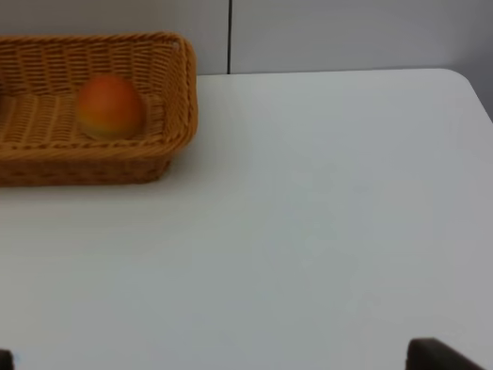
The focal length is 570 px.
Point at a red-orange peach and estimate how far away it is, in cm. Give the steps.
Position in the image: (111, 111)
Endpoints: (76, 106), (144, 106)
Size in the image = 144 − 76 = 68 px
Real size ≈ 6.6 cm
Depth = focal length × real size / size in the image = 570 × 6.6 / 68 = 55.3 cm
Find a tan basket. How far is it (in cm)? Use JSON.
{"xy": [53, 144], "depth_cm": 48.9}
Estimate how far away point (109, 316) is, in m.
0.438
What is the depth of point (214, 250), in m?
0.482
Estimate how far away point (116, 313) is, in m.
0.440
